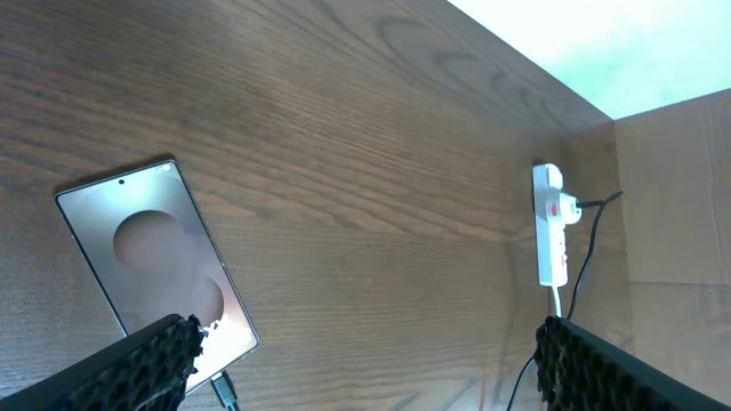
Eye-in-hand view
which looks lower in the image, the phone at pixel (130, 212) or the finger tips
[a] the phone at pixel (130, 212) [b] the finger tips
b
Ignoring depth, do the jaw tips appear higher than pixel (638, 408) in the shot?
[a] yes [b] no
a
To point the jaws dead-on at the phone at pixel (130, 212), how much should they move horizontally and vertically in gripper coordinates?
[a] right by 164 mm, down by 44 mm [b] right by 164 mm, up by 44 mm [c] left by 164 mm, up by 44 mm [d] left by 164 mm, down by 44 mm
d
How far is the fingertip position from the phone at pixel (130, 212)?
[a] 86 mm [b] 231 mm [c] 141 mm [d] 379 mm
b
